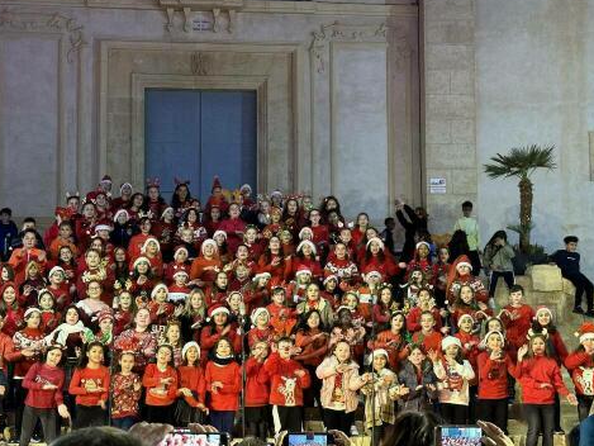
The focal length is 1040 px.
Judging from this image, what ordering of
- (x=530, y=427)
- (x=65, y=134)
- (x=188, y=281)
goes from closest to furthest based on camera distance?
(x=530, y=427) → (x=188, y=281) → (x=65, y=134)

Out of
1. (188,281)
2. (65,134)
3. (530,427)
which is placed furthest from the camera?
(65,134)

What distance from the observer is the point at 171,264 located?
1569cm

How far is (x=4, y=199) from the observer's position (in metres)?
20.5

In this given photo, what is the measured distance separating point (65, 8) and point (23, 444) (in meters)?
11.9

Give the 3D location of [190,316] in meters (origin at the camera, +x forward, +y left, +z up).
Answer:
(13.80, 1.42, -1.24)

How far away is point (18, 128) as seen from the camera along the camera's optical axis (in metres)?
20.8

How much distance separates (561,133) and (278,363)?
11800 millimetres

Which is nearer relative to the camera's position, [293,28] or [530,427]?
[530,427]

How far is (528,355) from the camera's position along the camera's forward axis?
40.4 ft

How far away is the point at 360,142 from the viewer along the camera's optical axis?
21.8m

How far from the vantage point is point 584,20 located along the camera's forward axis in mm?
22242

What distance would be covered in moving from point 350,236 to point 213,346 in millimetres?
4286

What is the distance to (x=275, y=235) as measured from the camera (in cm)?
1657

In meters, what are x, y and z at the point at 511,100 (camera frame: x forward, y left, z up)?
(22.04, -4.51, 2.58)

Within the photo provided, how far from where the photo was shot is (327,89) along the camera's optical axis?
861 inches

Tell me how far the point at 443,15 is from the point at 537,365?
11.1 metres

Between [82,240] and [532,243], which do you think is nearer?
[82,240]

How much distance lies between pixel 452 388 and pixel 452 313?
2.34m

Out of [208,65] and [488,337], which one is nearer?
[488,337]

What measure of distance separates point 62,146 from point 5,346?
8995mm

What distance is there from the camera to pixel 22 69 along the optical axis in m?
20.9

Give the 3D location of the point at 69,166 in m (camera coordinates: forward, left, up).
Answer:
(20.94, 4.61, 1.14)
